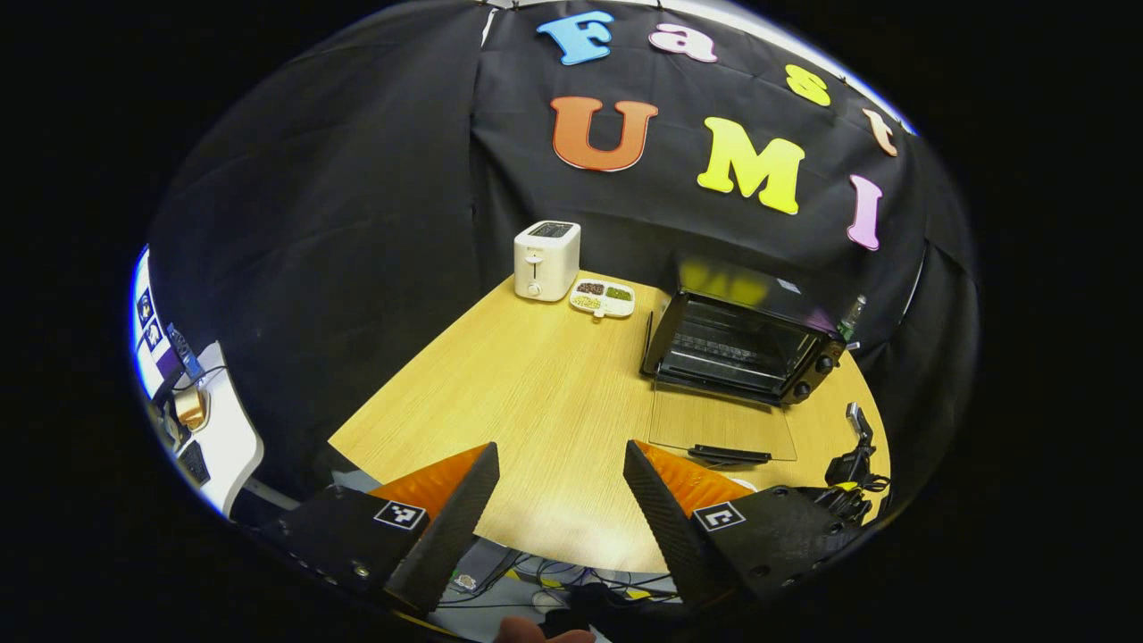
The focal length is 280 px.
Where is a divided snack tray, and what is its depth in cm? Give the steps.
Position in the image: (604, 298)
Endpoints: (569, 294), (635, 305)
Apparent size = sqrt((635 - 569)^2 + (305 - 294)^2) = 67 px
Actual size ≈ 15.0 cm
Depth = focal length * actual size / apparent size = 280 * 15.0 / 67 = 62.7 cm
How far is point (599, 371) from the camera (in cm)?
46.6
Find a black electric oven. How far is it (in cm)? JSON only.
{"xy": [732, 344], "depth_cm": 46.3}
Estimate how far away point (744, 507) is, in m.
0.064
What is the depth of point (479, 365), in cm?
44.2
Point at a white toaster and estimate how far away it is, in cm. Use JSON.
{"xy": [546, 259], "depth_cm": 55.0}
